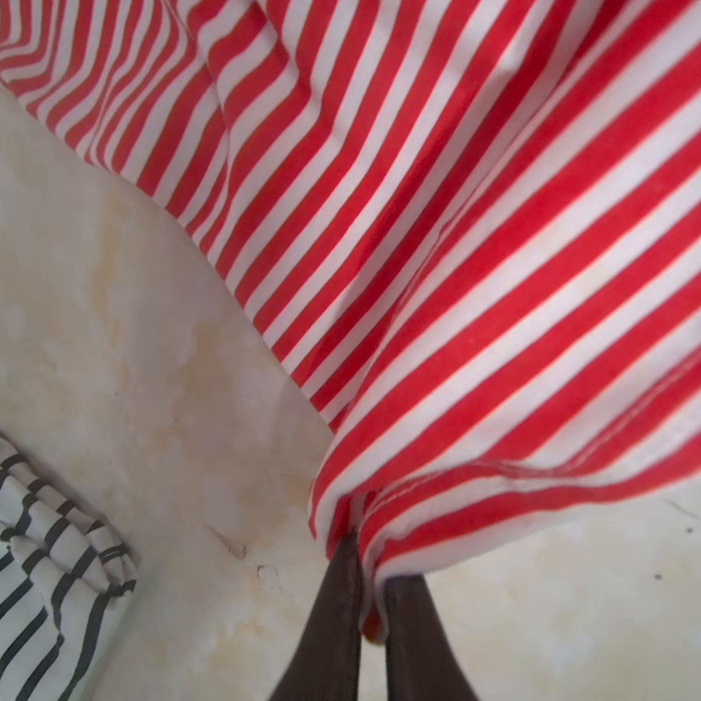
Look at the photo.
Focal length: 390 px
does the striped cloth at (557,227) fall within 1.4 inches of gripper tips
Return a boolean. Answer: false
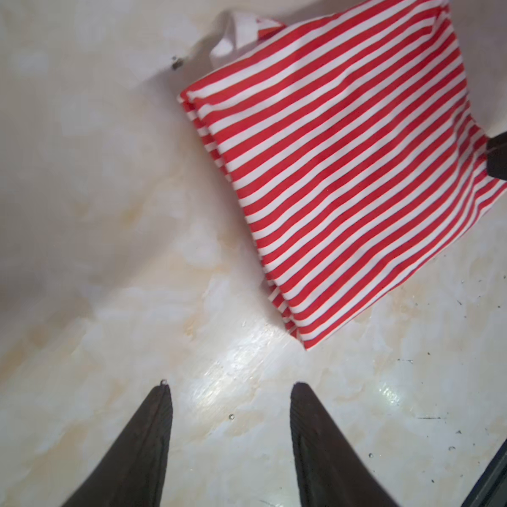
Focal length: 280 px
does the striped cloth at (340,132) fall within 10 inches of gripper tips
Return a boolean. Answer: true
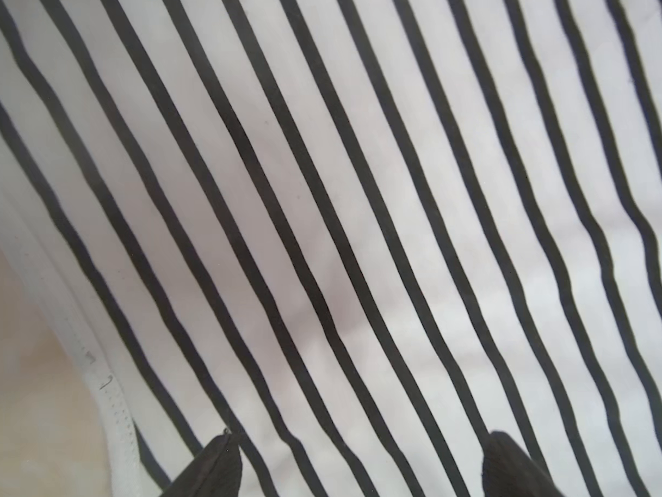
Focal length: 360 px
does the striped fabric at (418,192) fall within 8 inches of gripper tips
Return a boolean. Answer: true
